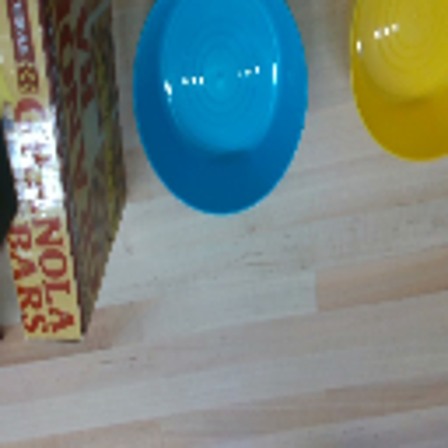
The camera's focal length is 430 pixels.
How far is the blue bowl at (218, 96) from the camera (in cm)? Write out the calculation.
Actual size ≈ 12.1 cm
Edges: (134, 106), (306, 106)
Size in the image = 306 − 134 = 172 px
Distance from the camera = focal length × actual size / size in the image = 430 × 12.1 / 172 = 30.2 cm
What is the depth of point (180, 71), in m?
0.328
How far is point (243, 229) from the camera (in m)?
0.378
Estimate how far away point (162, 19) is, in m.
0.307
